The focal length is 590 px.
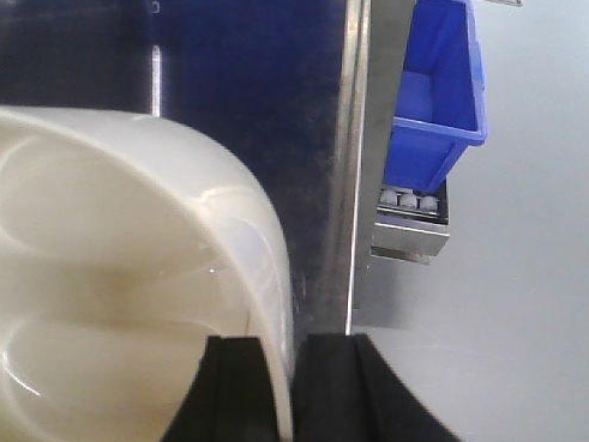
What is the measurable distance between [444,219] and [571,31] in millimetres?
930

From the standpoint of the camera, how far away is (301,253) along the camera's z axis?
0.280m

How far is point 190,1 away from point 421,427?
34.4cm

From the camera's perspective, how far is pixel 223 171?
133mm

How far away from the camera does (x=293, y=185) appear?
0.301 metres

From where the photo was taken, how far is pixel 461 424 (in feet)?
3.442

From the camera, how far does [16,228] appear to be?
0.170 metres

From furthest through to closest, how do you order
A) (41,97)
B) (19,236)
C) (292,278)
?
(41,97) → (292,278) → (19,236)

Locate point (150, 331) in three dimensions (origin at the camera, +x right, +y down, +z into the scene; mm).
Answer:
(-42, 33, 177)

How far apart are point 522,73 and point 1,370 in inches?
61.57

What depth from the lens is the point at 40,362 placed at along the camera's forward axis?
178 mm

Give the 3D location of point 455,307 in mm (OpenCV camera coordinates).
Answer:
(312, 168, 1169)

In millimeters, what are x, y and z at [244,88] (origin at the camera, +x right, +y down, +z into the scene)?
(-28, -75, 336)

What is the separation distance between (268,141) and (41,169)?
0.541 ft

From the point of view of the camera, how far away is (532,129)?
142.0 centimetres

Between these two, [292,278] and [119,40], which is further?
[119,40]

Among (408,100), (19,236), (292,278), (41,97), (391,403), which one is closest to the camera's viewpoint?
(391,403)

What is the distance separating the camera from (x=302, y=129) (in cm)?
32.0

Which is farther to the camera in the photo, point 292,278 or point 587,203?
point 587,203

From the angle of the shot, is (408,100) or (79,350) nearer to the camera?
(79,350)

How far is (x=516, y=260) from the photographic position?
4.018 feet

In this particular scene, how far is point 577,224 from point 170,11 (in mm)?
1133
